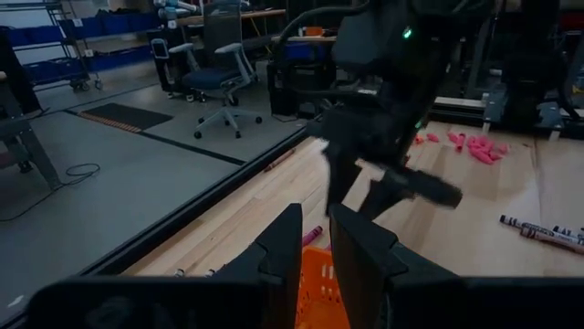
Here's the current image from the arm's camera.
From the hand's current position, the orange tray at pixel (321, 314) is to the right.
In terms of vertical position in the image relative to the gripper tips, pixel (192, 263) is further down.
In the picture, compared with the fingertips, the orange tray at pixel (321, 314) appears lower.
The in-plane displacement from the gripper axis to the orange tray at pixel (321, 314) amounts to 0.01 m right and 0.16 m down.
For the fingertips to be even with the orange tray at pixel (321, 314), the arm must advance 0.11 m.
